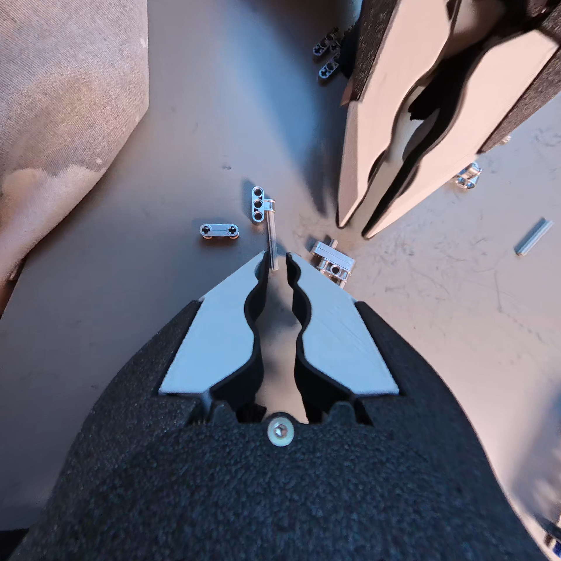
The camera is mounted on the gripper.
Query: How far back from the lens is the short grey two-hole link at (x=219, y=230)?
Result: 14.6 cm
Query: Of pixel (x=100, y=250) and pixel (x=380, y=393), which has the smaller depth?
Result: pixel (x=380, y=393)
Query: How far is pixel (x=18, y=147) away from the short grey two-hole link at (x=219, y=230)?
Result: 10.1 cm
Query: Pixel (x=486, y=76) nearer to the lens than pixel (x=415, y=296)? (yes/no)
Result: yes
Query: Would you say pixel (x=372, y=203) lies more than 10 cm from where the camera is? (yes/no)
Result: yes
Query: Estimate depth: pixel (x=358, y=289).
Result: 16.2 cm
